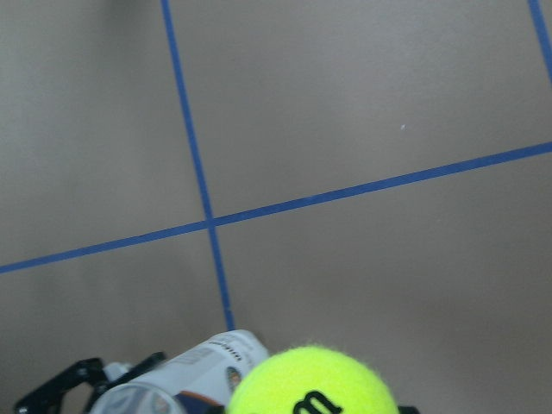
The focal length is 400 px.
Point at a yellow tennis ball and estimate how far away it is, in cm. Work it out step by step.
Position in the image: (305, 379)
Opposite edges: (244, 379), (380, 379)
Apparent size = 380 − 244 = 136 px
True size ≈ 4.9 cm
Depth = focal length × true size / apparent size = 400 × 4.9 / 136 = 14.4 cm
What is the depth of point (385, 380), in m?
0.424
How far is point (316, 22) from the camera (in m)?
0.458
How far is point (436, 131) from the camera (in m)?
0.422
